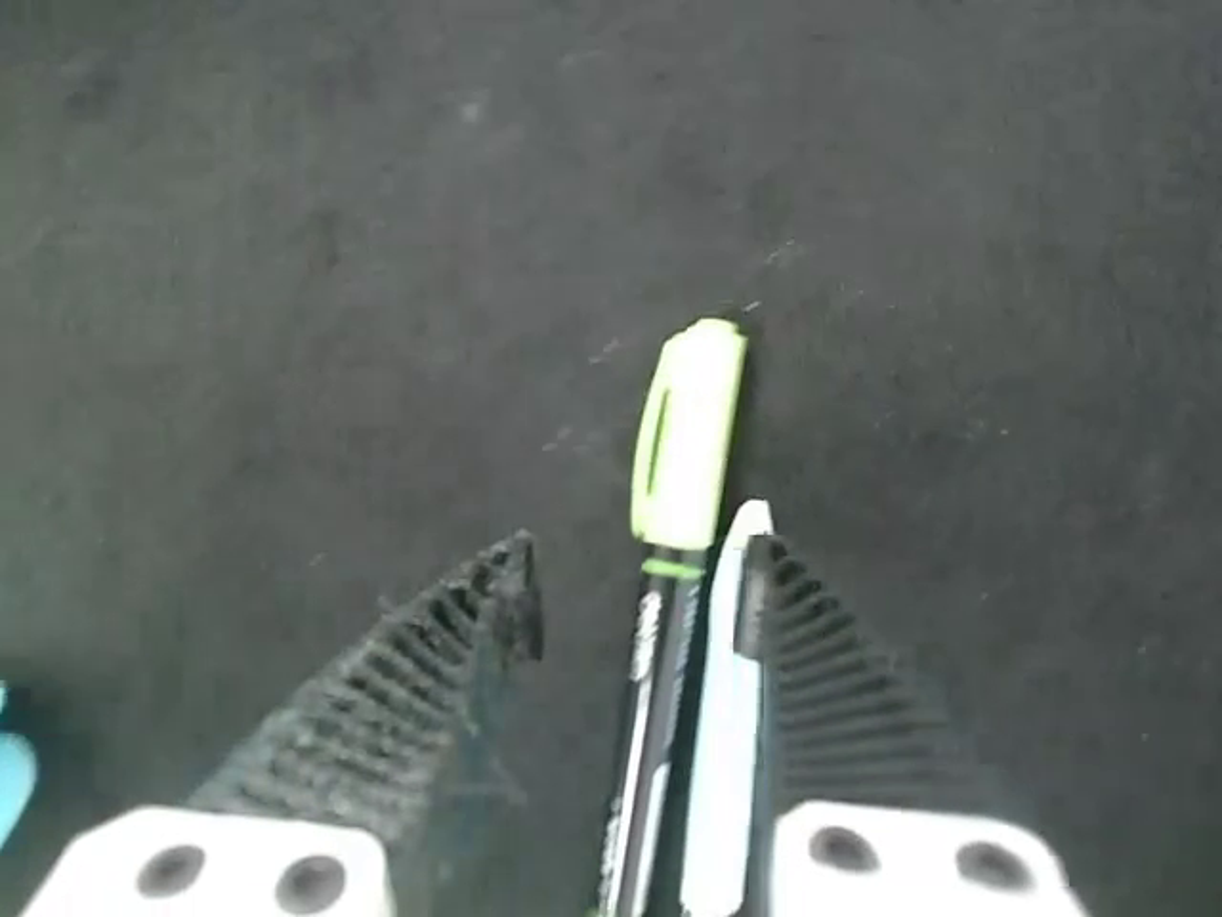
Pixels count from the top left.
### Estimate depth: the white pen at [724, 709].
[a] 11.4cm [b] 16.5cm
[b] 16.5cm

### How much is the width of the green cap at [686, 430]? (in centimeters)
1.7cm

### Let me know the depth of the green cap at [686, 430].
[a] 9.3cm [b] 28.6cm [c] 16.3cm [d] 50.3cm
[c] 16.3cm

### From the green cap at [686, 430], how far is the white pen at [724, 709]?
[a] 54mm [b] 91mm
[a] 54mm

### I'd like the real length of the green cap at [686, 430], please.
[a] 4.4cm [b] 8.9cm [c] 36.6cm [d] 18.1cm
[a] 4.4cm

